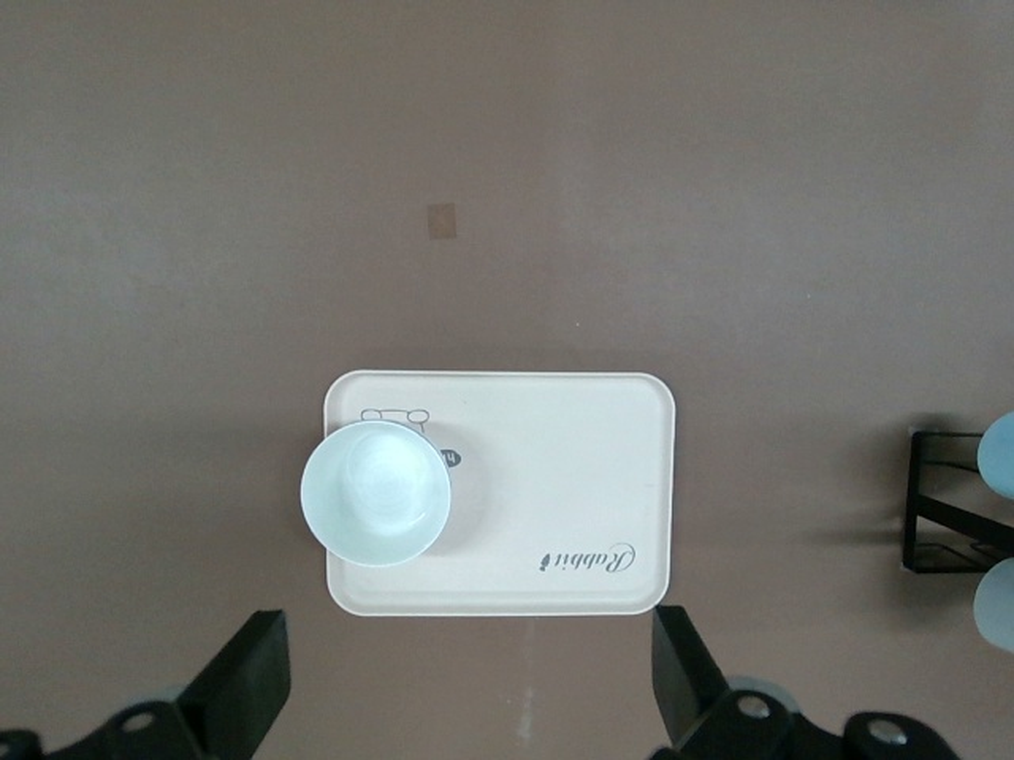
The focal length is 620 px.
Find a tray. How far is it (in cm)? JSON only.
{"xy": [558, 458], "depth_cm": 54.8}
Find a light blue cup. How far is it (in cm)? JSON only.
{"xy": [374, 491], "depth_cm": 53.1}
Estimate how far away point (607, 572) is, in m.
0.558
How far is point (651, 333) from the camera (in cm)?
54.3
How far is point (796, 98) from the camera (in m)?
0.529
